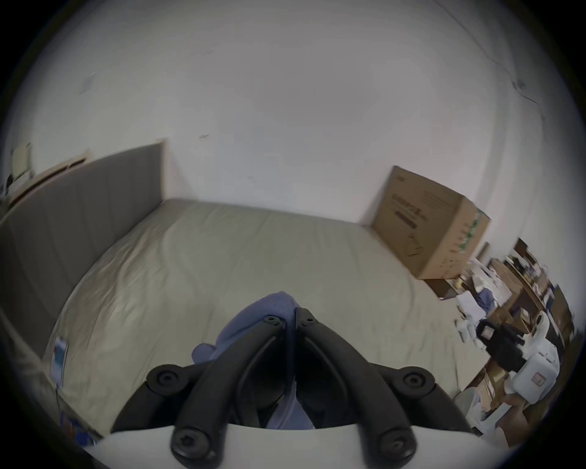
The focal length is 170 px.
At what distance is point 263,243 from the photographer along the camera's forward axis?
0.748m

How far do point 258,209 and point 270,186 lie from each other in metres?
0.162

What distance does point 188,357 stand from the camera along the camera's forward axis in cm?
28.3

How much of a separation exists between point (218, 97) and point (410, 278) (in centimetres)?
143.9

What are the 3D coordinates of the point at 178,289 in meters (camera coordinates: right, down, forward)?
(-0.343, 0.163, 0.430)

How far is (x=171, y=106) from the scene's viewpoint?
678mm

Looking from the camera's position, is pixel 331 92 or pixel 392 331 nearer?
pixel 392 331

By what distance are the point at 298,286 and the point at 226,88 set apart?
3.540 feet

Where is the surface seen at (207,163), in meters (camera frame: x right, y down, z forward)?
(-0.518, -0.435, 0.913)

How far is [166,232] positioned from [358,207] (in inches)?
46.48

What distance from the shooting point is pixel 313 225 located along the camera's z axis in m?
1.021

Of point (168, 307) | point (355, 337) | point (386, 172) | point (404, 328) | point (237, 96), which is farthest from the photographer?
point (386, 172)

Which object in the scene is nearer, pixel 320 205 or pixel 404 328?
pixel 404 328

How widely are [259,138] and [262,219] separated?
1.545 ft

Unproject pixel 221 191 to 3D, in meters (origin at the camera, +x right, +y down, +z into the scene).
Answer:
(-0.451, -0.275, 1.013)

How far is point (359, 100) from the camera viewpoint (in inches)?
31.48

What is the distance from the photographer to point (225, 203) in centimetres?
102.3

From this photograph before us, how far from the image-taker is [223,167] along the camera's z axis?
94.1 centimetres

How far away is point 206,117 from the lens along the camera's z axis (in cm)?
77.1

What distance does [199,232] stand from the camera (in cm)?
70.2

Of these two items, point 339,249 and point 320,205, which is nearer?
point 339,249

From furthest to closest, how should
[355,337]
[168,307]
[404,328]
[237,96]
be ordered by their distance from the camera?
1. [237,96]
2. [404,328]
3. [355,337]
4. [168,307]

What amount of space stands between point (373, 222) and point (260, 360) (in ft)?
4.472
